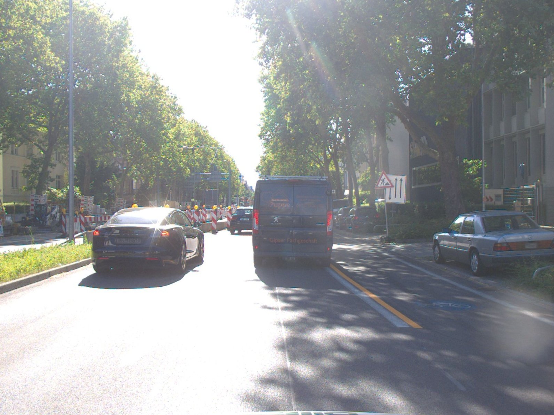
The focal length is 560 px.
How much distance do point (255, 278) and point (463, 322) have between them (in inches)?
202

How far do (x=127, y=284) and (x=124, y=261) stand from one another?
511mm

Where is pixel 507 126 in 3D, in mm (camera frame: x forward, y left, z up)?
(37655, -15589, 5217)

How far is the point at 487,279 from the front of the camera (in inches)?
486

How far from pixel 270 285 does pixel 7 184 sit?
2274 inches

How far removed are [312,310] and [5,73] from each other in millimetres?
31065

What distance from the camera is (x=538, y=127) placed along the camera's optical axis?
33129 mm

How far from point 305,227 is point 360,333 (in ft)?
21.9

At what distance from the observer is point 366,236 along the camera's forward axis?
2828cm

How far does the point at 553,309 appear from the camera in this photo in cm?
884

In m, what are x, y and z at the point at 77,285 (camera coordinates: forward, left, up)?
(10.86, 3.87, -1.44)

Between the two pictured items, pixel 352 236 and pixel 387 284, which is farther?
pixel 352 236

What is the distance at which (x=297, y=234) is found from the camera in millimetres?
13479

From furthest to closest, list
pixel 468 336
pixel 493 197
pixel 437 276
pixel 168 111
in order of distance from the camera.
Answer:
pixel 168 111, pixel 493 197, pixel 437 276, pixel 468 336

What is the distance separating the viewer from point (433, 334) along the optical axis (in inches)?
271

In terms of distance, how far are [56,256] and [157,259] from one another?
340cm

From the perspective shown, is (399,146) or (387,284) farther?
(399,146)

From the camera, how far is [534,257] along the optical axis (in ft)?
36.5

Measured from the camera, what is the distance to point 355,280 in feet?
39.1

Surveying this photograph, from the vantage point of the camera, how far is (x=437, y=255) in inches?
633

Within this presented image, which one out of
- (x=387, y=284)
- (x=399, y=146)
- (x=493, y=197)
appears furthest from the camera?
(x=399, y=146)

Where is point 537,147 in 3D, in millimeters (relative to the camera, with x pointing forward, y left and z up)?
(33889, -15909, 3512)

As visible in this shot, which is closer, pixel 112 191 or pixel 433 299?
pixel 433 299
